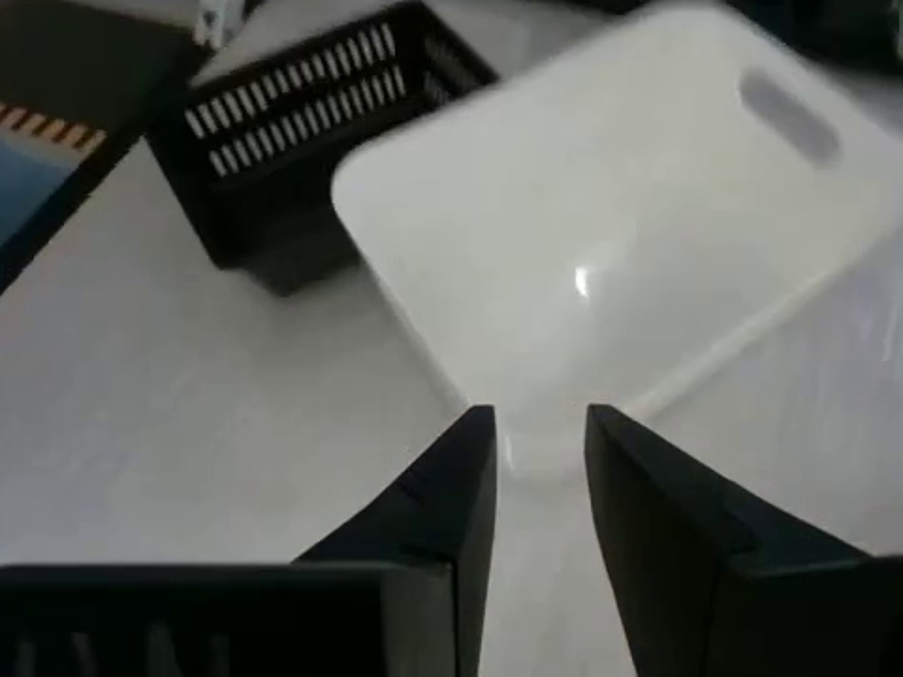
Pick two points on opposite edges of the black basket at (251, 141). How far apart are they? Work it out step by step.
Real size ≈ 16.1 cm
Opposite edges: (191, 218), (485, 63)
Size in the image = sqrt((485 - 191)^2 + (218 - 63)^2) = 332 px
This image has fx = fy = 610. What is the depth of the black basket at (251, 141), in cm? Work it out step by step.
Distance from the camera = focal length * real size / size in the image = 610 * 16.1 / 332 = 29.6 cm
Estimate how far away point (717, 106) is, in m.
0.30
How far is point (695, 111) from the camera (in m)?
0.30
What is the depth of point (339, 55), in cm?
32.3
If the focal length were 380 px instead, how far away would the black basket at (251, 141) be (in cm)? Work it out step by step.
Distance from the camera = focal length * real size / size in the image = 380 * 16.1 / 332 = 18.4 cm
